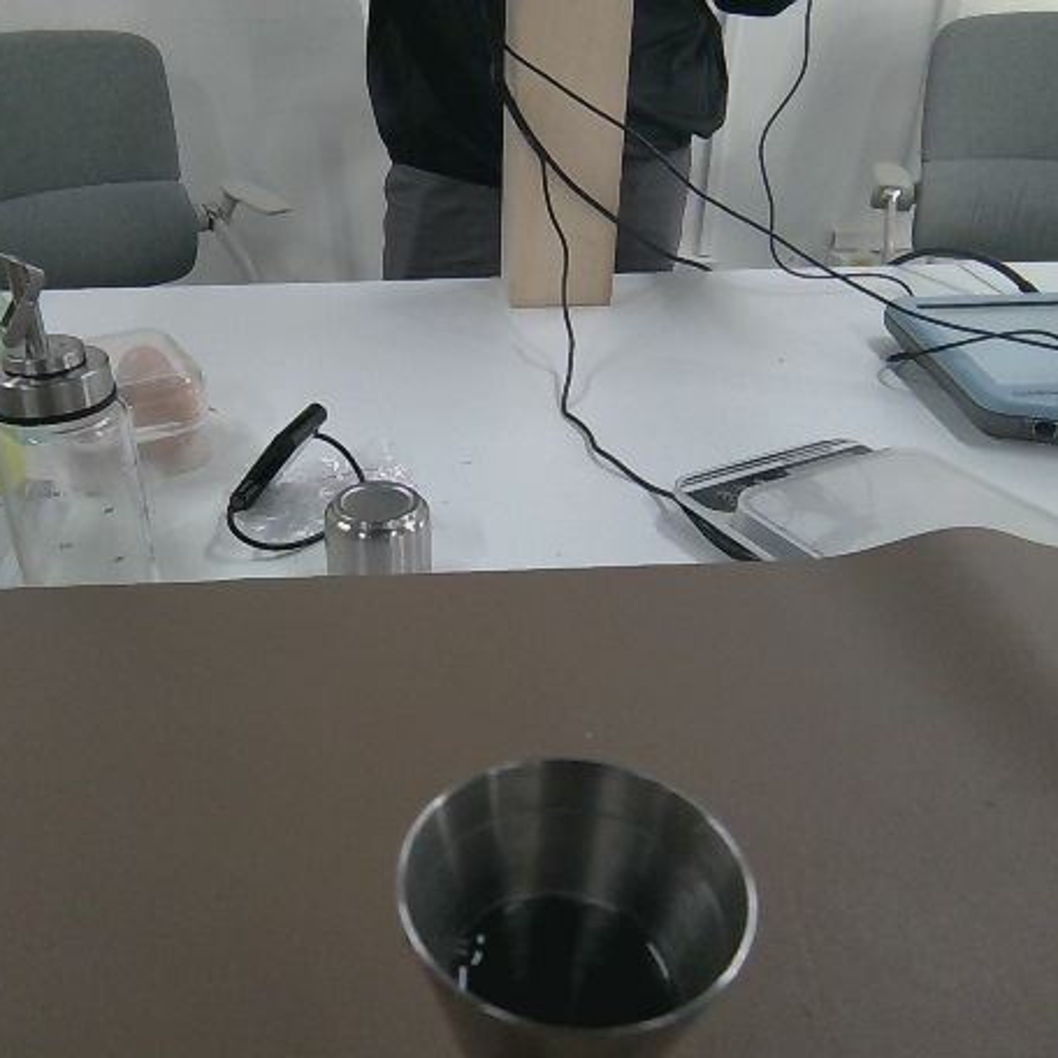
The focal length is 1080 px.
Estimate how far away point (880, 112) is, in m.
2.21
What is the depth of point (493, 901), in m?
0.16
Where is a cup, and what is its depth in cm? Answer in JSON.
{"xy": [576, 903], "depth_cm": 16.8}
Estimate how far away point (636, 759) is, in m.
0.33
